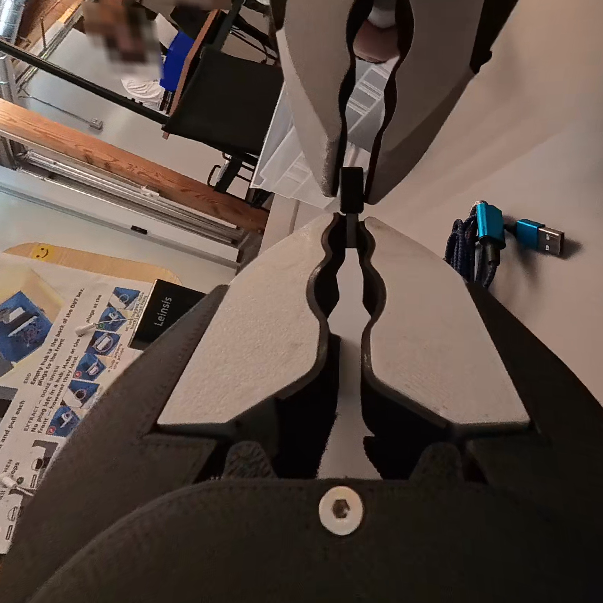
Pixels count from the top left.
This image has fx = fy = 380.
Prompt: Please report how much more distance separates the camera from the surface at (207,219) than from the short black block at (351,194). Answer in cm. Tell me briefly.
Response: Around 491.0 centimeters deeper.

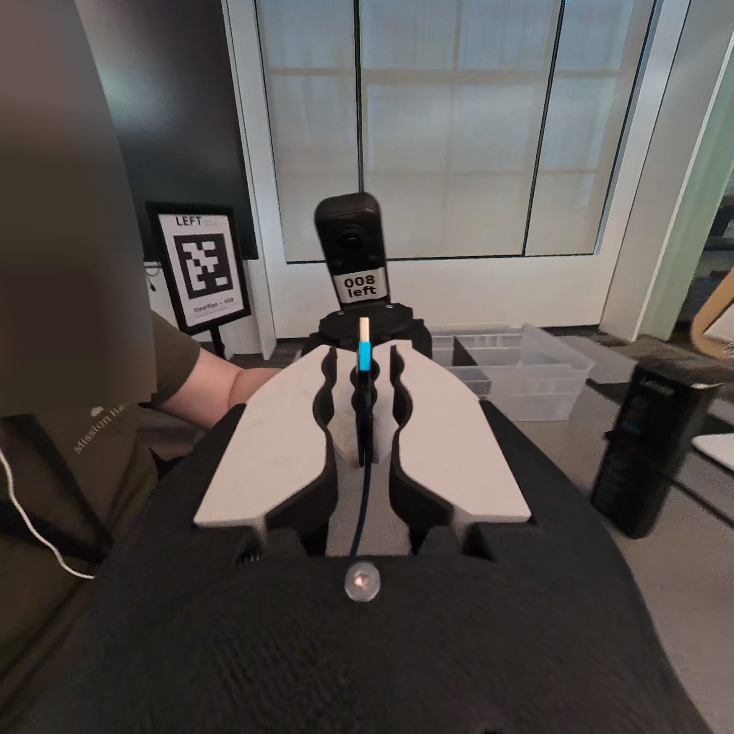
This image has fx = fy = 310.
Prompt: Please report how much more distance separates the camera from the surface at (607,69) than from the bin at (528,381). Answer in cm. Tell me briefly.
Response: Around 202.5 centimeters deeper.

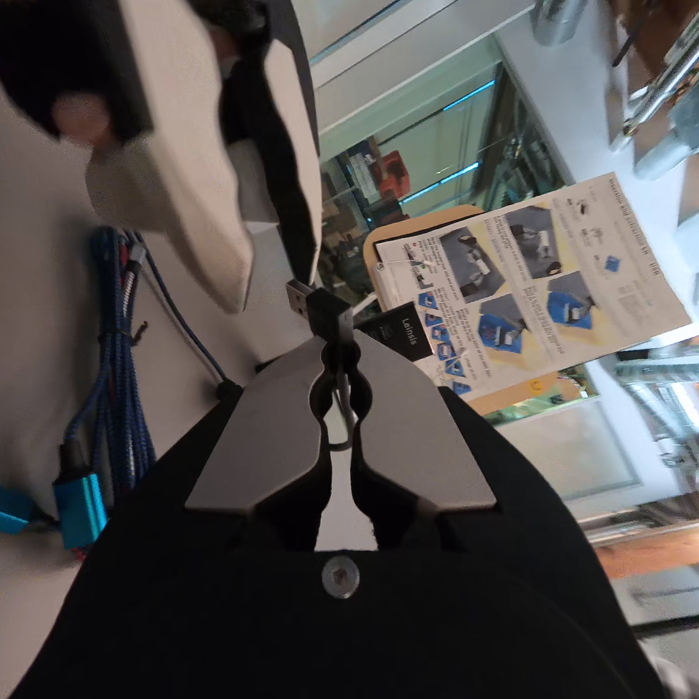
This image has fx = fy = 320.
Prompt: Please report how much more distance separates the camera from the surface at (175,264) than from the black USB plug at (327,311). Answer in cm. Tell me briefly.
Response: Around 15.8 centimeters deeper.

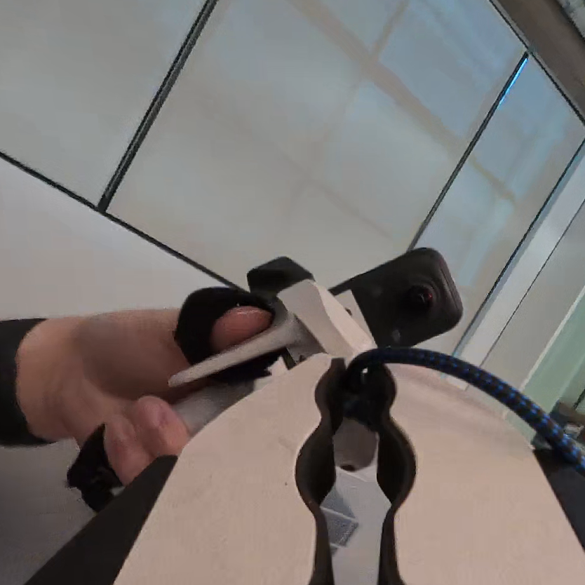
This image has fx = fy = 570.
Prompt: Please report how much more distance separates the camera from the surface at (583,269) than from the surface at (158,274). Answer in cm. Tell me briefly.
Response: Around 53.0 centimeters deeper.

